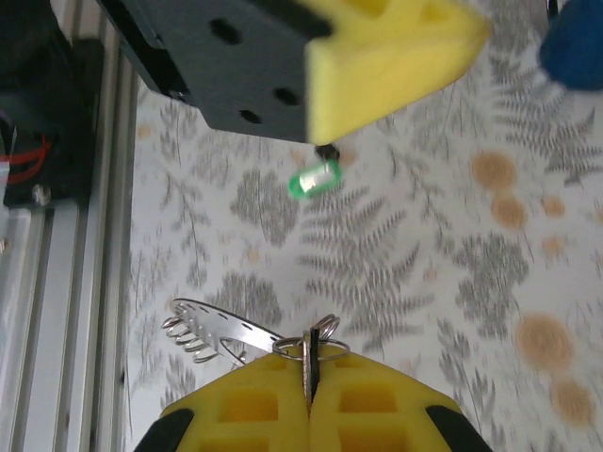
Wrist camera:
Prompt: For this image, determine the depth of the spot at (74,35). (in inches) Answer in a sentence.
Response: Relative to the camera, the spot at (74,35) sits at a depth of 15.9 in.

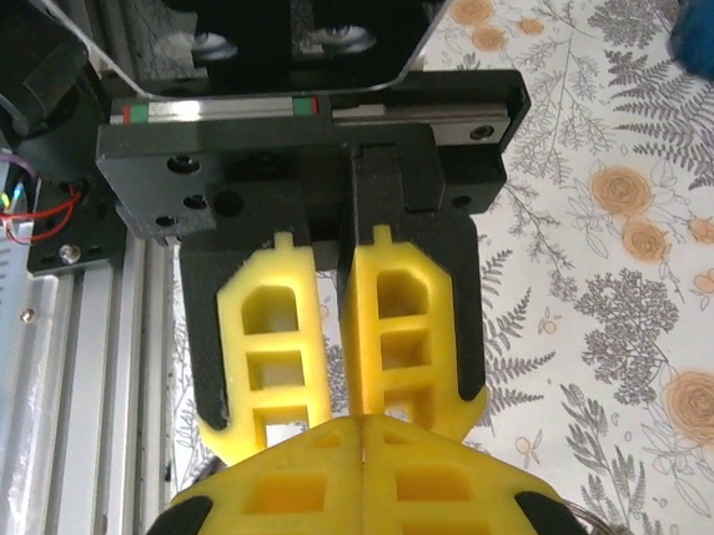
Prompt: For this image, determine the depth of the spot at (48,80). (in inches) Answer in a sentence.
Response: Relative to the camera, the spot at (48,80) sits at a depth of 11.4 in.

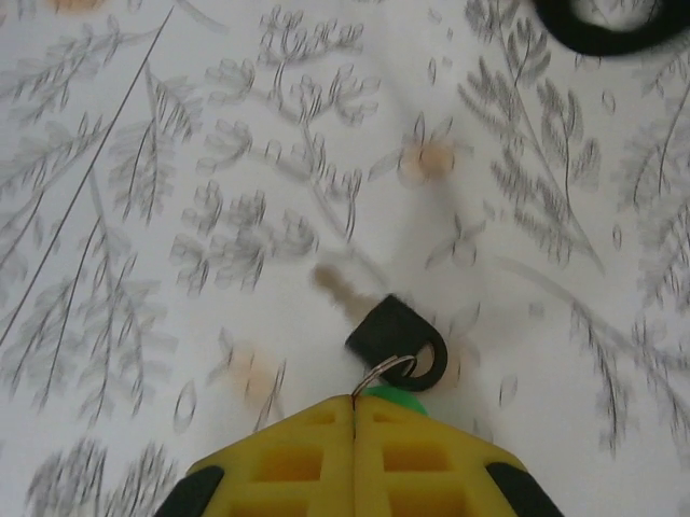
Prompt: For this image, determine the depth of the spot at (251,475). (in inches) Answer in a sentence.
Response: Relative to the camera, the spot at (251,475) sits at a depth of 2.4 in.

